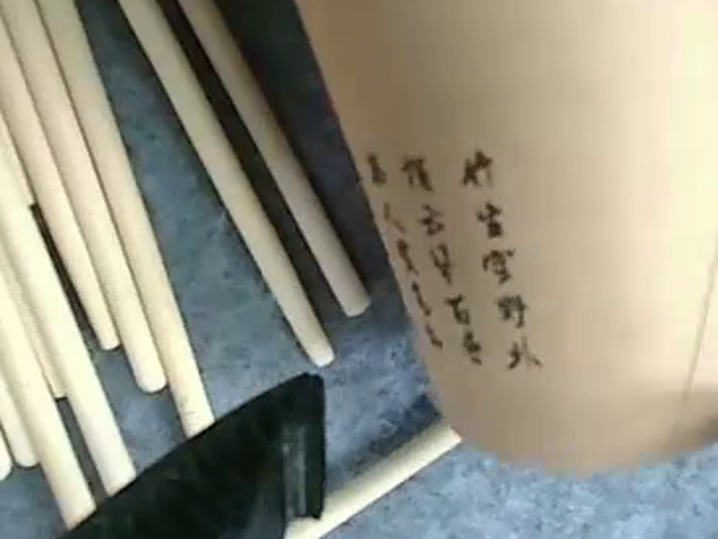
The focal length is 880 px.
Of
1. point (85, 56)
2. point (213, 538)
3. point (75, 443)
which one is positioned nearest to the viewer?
point (213, 538)

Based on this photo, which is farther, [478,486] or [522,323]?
[478,486]

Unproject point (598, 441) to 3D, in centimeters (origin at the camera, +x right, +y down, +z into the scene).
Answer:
(3.2, 2.3, 11.8)

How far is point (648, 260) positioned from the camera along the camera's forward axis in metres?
0.106

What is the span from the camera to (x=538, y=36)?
93mm

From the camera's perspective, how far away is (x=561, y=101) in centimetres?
9.7

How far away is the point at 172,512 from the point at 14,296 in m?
0.071

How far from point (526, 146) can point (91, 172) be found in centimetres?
8.3

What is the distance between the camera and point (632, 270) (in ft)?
0.348

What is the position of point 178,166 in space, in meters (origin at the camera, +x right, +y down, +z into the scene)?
(-0.032, -0.018, 0.158)

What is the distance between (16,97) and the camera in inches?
5.76

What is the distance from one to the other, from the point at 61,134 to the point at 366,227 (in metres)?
0.055

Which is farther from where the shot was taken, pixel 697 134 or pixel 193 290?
pixel 193 290

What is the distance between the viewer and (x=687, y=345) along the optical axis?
112mm

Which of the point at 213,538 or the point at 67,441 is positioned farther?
the point at 67,441

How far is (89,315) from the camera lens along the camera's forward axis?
6.24 inches

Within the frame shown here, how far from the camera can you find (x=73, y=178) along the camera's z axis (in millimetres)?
151

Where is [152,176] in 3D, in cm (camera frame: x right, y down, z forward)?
(-3.7, -1.7, 15.8)

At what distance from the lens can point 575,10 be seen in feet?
0.301

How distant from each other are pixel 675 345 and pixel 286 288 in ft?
0.237

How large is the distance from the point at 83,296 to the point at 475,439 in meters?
0.073

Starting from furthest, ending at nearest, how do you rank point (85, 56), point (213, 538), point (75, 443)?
1. point (75, 443)
2. point (85, 56)
3. point (213, 538)
